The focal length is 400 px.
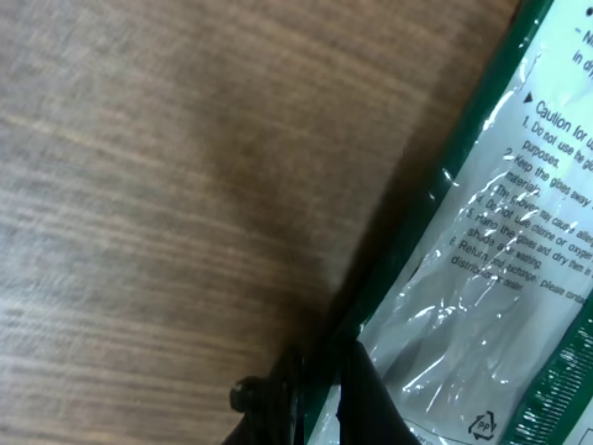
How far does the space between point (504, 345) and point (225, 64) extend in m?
0.09

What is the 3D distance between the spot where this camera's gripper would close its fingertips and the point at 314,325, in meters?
0.01

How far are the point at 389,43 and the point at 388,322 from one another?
0.196 ft

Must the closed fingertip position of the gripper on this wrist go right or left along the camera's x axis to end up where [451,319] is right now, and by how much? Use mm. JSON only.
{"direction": "right", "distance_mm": 30}

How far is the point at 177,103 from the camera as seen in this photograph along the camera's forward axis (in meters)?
0.08

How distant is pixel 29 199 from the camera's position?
78 millimetres

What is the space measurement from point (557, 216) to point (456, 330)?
35 millimetres

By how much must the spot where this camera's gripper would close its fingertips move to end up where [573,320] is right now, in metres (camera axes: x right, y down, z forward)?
(0.064, -0.009, 0.001)

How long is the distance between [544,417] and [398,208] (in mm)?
71

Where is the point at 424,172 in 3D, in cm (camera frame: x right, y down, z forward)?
(2.9, -1.1, 8.8)

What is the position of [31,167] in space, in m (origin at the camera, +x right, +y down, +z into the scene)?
(-0.048, -0.010, 0.076)

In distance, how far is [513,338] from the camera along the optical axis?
95 millimetres

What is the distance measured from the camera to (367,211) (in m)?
0.09

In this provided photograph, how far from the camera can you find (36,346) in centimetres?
8.6

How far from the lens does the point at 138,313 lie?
8.8cm

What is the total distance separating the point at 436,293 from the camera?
0.09 m

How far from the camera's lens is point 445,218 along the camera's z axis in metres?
0.09

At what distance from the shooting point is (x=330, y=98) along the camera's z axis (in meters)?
0.08

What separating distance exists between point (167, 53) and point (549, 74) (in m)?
0.07

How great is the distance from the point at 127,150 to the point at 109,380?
5.1 cm

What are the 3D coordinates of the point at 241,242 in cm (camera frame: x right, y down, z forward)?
(-1.1, 0.4, 8.7)

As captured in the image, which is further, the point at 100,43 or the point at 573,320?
the point at 573,320
